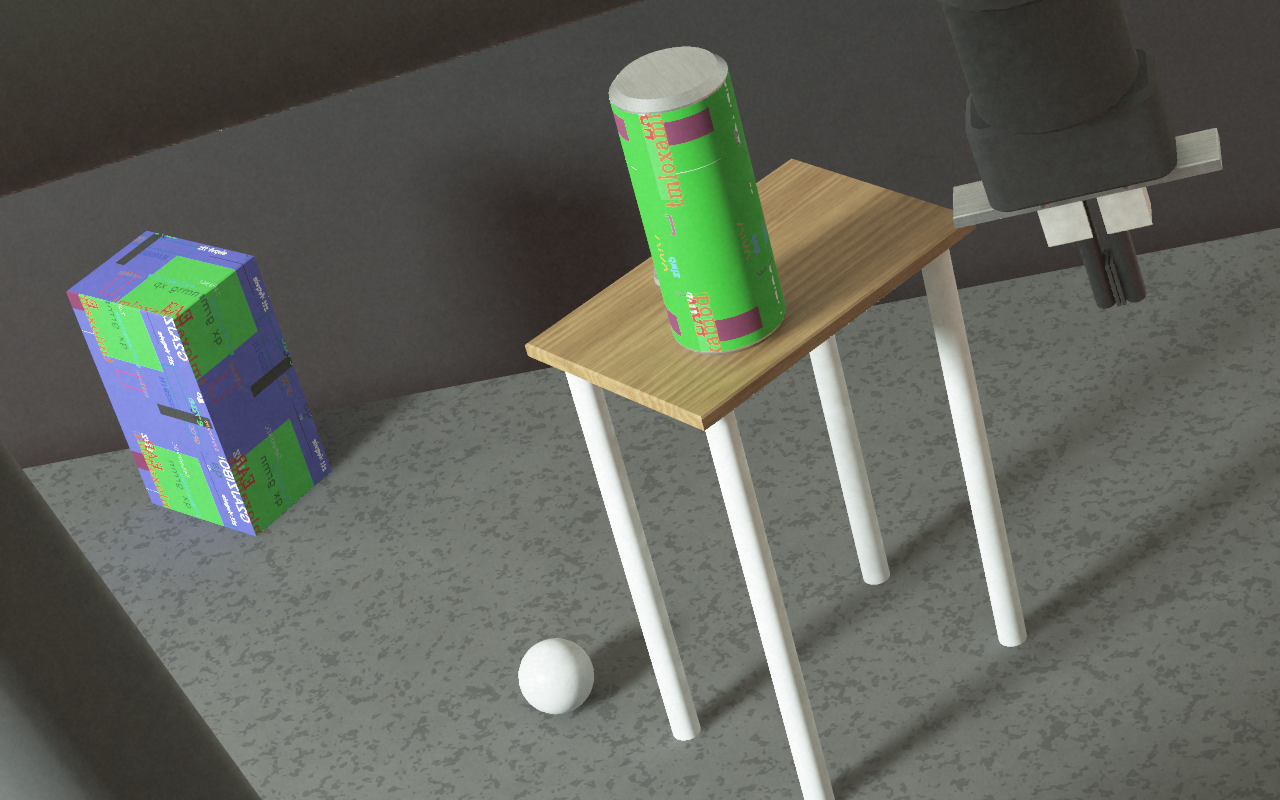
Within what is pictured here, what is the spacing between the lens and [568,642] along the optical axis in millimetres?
1498

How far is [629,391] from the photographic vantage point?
4.219ft

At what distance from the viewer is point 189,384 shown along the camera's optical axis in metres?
1.65

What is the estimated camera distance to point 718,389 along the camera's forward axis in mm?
1267

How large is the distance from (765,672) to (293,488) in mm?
369

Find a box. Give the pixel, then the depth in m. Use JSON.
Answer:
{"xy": [201, 380], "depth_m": 1.649}

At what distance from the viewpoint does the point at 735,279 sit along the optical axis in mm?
1263

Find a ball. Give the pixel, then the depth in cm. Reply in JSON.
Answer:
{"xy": [556, 676], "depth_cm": 148.3}

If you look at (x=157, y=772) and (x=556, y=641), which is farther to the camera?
(x=556, y=641)

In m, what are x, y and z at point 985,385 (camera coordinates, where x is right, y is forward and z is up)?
(0.201, 1.664, 0.008)

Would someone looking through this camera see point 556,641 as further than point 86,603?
Yes

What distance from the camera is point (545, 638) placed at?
1564 millimetres

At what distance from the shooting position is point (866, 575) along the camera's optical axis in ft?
5.04

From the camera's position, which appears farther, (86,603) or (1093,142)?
(1093,142)

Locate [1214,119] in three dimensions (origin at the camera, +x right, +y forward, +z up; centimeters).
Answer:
(38.8, 192.9, 19.0)

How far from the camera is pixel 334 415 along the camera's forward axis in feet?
5.91

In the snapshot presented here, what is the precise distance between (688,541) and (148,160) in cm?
55.7

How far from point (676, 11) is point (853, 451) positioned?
49.6cm

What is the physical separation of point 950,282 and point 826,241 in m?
0.06
